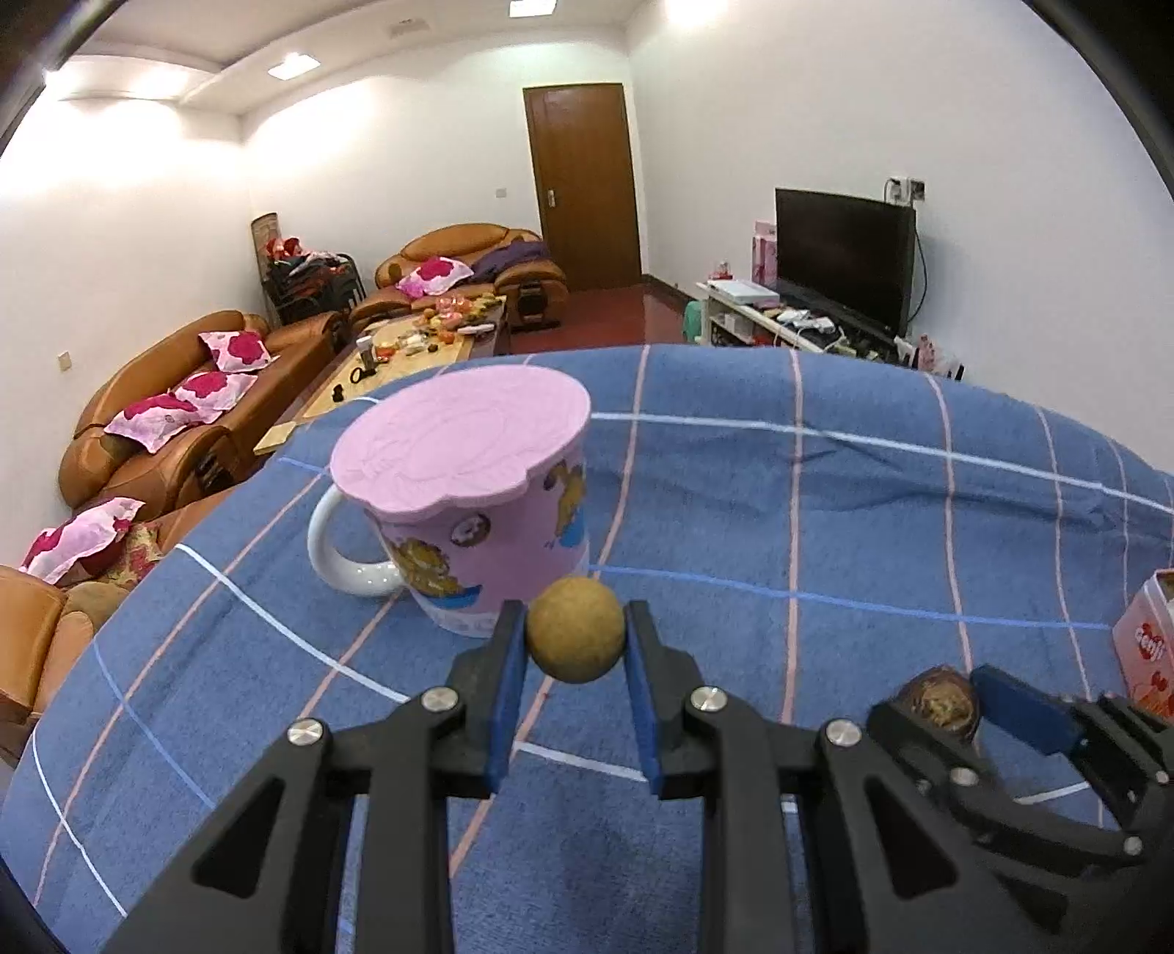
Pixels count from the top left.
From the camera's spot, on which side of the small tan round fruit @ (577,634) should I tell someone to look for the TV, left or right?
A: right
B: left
A
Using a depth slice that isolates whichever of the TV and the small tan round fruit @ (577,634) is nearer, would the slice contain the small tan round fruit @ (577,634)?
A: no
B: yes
B
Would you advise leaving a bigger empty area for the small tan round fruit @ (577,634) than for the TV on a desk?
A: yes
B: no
B
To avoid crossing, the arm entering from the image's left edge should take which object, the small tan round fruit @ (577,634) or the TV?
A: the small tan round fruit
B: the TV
A
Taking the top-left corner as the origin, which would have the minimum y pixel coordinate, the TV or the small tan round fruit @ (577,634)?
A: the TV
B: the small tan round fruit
A
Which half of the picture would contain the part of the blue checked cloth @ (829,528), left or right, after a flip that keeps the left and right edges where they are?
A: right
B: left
A
